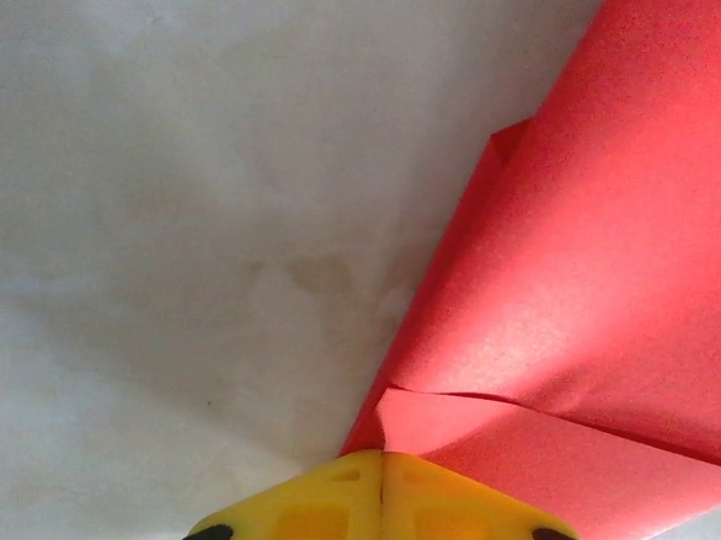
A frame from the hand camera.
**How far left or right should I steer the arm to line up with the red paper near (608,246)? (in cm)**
4cm to the right, approximately.

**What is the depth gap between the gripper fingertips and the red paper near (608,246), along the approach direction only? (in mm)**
8mm ahead.

